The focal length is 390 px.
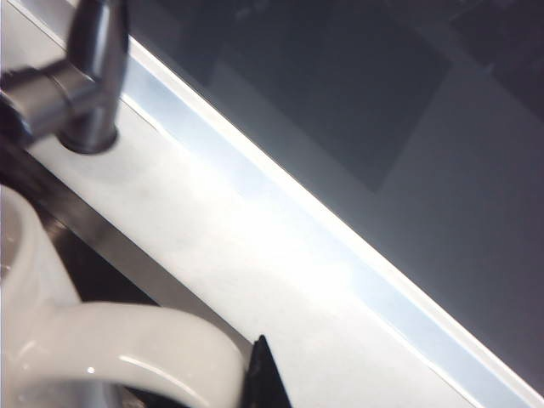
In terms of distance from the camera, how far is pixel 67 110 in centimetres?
25.7

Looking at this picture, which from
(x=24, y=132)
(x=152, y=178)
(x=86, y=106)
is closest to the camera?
(x=24, y=132)

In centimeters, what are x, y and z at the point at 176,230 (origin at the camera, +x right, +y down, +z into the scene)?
(-8.6, 2.4, 33.2)

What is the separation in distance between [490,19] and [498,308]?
228 millimetres

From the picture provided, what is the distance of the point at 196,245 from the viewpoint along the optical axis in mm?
334

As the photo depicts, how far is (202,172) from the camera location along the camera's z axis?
14.67 inches

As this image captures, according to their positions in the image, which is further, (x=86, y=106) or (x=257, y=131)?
(x=257, y=131)

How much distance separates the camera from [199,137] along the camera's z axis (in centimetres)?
35.4

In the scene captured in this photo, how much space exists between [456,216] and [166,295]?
0.224m

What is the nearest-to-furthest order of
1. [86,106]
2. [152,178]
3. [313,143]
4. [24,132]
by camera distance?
[24,132] → [86,106] → [313,143] → [152,178]

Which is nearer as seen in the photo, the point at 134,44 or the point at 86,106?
the point at 86,106

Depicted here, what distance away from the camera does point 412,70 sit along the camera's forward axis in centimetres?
23.5

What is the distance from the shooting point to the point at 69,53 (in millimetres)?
257

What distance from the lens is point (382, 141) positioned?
0.905ft

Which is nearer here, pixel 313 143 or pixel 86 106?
pixel 86 106

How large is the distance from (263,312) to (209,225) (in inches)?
3.55

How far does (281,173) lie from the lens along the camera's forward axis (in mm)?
340

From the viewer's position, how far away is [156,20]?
31.8cm

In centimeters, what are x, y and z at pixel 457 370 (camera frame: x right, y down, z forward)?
(17.2, 15.9, 36.9)

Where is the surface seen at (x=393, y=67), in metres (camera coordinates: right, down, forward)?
(0.072, -0.084, 0.241)

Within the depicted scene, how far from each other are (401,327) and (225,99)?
26.7 centimetres

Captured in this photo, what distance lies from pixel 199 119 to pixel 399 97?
173 millimetres

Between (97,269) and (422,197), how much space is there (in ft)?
0.805
